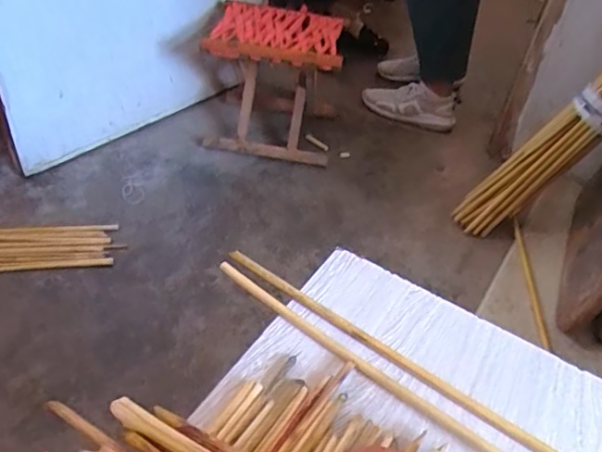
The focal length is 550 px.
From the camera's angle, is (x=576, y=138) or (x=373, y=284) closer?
(x=373, y=284)

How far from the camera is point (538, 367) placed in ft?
1.645

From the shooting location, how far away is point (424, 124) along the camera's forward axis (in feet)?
4.388

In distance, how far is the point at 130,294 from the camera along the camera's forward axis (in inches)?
35.59

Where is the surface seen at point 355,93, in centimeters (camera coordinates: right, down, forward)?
(14.1, -34.5, 142.1)

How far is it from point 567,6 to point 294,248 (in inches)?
26.34

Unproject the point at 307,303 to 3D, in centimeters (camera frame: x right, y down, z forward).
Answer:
(0.6, 7.6, 53.1)

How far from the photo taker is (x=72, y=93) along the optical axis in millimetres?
1106

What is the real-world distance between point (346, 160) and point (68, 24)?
60.7 cm

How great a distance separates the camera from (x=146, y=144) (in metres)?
1.231

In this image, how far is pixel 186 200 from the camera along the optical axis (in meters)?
1.066

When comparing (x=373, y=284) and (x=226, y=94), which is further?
(x=226, y=94)

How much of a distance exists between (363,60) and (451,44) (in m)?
0.353

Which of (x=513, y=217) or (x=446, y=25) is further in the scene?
(x=446, y=25)

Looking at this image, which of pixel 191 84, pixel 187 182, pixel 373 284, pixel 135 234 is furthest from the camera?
pixel 191 84

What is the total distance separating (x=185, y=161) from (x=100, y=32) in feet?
0.980

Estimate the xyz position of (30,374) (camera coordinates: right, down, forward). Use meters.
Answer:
(-0.390, 0.214, 0.782)

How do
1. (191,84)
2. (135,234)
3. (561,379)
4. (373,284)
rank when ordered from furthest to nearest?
(191,84) > (135,234) > (373,284) > (561,379)

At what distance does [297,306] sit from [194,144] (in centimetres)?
79.2

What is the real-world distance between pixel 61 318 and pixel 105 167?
381 mm

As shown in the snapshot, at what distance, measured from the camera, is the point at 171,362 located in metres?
0.829

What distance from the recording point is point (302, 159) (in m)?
1.193

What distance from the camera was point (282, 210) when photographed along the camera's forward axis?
1072mm
